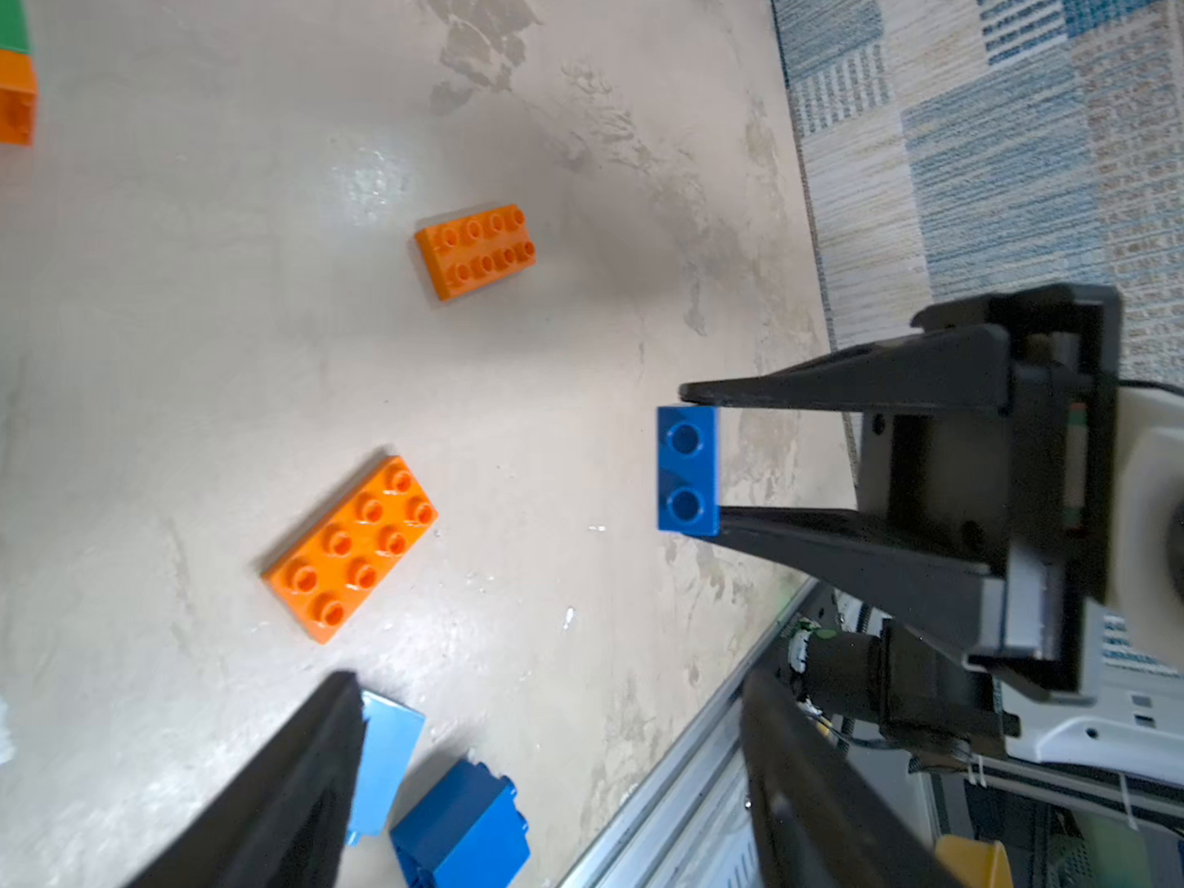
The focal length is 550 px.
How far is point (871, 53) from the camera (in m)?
0.637
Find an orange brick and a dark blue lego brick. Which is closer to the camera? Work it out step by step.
Orange brick: at (355, 546), depth ≈ 20.6 cm
Dark blue lego brick: at (688, 423), depth ≈ 15.4 cm
Comparison: 15.4 < 20.6
Answer: dark blue lego brick
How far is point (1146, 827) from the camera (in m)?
0.312
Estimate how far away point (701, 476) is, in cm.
15.3
